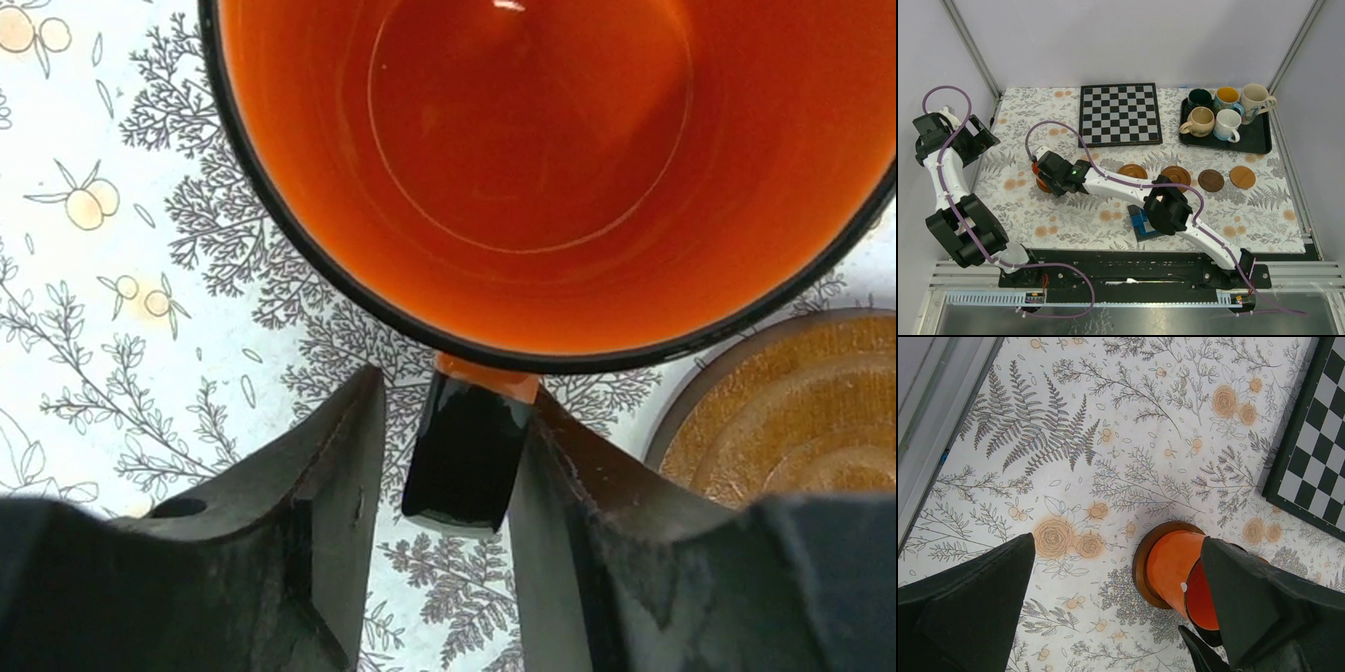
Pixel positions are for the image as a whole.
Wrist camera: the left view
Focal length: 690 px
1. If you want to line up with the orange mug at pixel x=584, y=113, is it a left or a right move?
right
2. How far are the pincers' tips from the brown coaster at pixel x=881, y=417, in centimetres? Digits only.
11.1
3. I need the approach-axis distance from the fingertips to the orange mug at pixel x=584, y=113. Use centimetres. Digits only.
5.1
